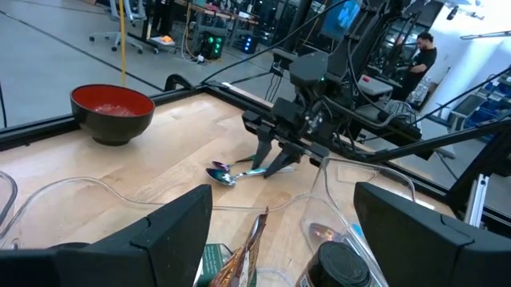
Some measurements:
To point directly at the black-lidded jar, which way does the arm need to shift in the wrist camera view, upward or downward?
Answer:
It's down.
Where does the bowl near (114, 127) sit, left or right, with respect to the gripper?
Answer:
Left, no doubt.
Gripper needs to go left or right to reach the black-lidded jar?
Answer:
That's right.
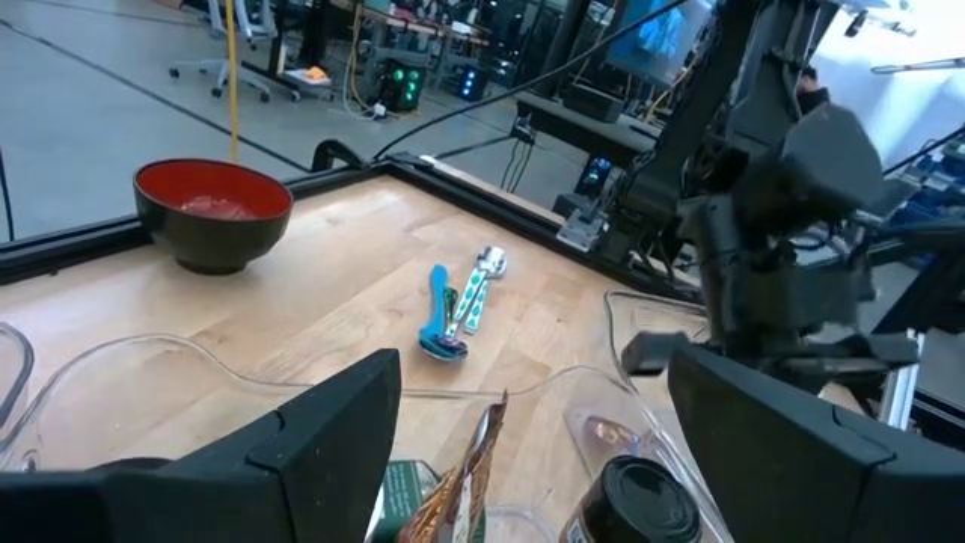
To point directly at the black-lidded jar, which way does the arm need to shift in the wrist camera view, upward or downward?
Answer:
It's down.
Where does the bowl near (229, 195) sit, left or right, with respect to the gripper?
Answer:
Left, no doubt.
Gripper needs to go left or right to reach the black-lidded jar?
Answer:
That's right.
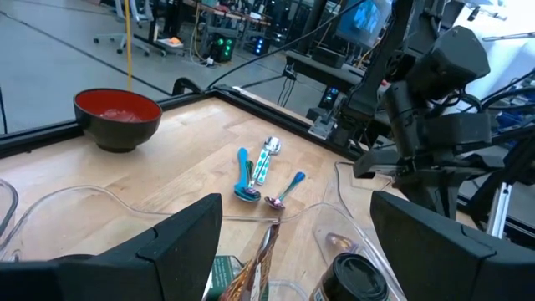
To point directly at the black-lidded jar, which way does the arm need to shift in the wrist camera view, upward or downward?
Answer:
It's down.
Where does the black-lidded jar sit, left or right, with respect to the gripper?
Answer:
Right, no doubt.
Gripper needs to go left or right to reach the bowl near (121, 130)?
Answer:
That's left.
